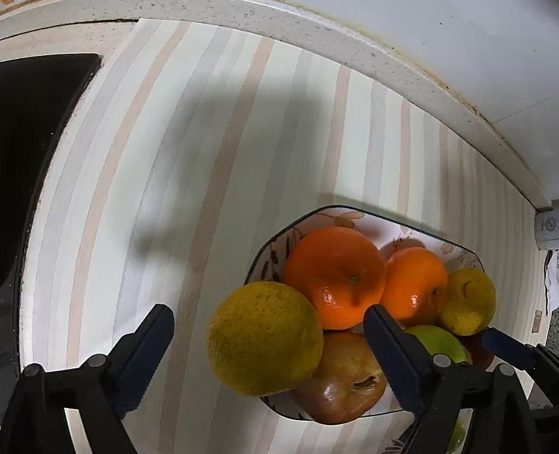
Query: How far is the spot at x=52, y=170 from me, looking through this camera? [centimetres]
Result: 14.4 cm
Query: How distant is the spot at x=52, y=170 from the spot at x=466, y=111? [centimetres]
Result: 41.6 cm
Query: How far from the camera would you say the spot at x=164, y=445 is? [centimetres]
Result: 14.2 cm
Query: The spot at x=405, y=210 and the spot at x=116, y=204: which one is nearer to the camera?
Result: The spot at x=116, y=204
Query: Is the spot at x=478, y=268 or the spot at x=369, y=274 the nearer one?
Result: The spot at x=369, y=274
Query: what is distance of the spot at x=466, y=111 to the camera
[centimetres]
Result: 22.3 cm
